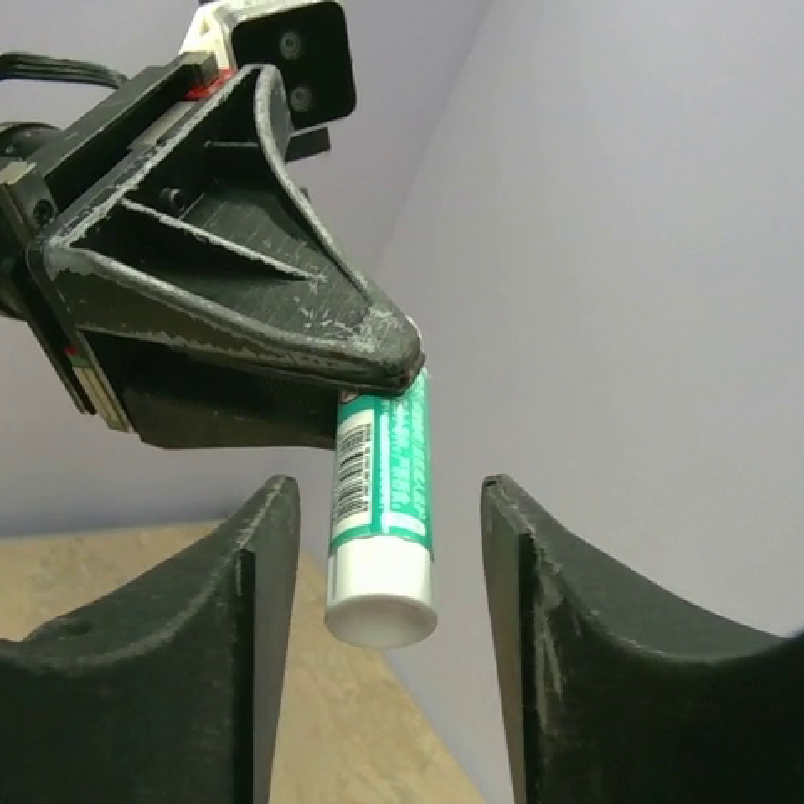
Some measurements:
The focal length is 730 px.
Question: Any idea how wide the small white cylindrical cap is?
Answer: 1.8 cm

